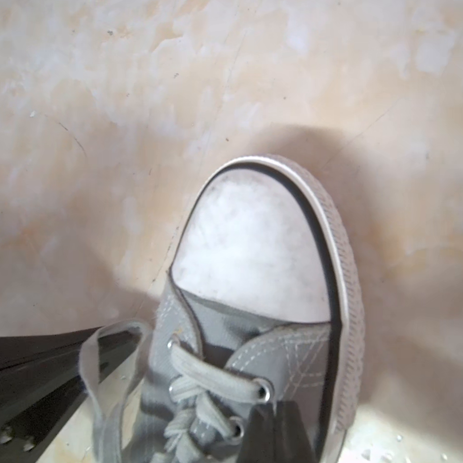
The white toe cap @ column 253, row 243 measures 56 mm across.
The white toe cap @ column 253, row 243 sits 112 mm from the camera.
